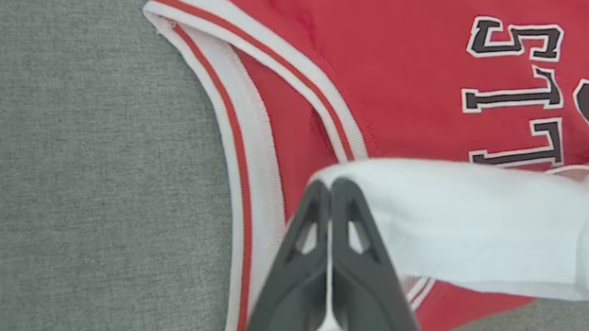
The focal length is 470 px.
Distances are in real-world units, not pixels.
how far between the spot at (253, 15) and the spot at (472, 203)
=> 11.3 cm
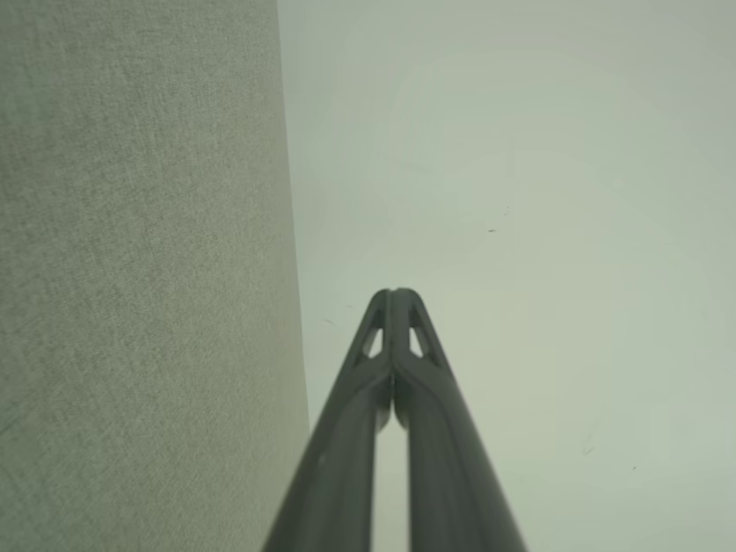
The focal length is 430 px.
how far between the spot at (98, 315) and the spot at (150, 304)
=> 2.5 cm
